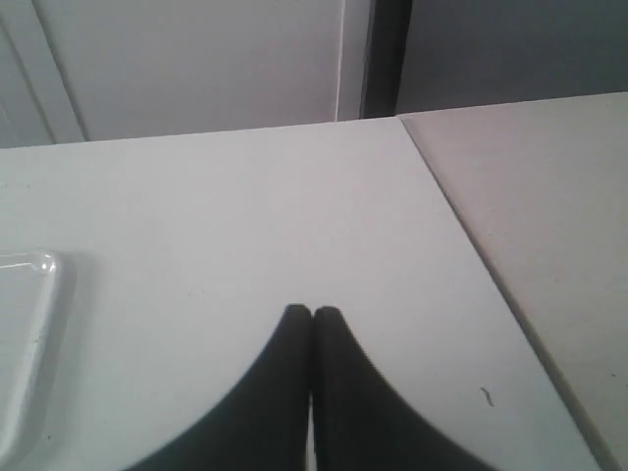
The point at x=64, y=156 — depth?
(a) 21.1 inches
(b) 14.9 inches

(a)

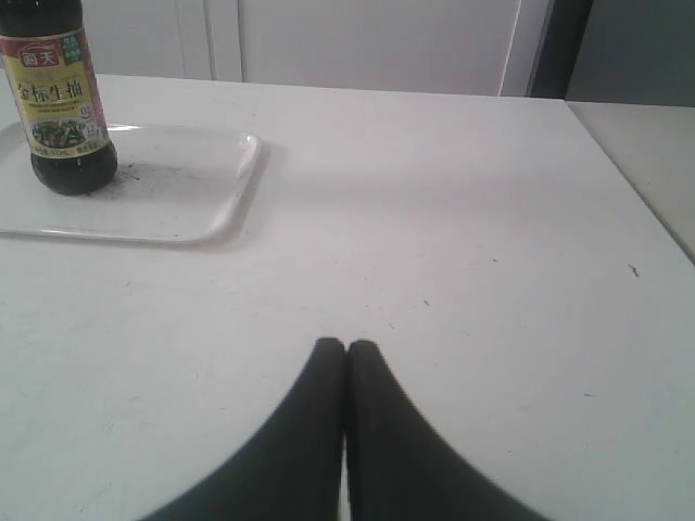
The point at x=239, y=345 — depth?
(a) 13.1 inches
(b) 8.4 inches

(a)

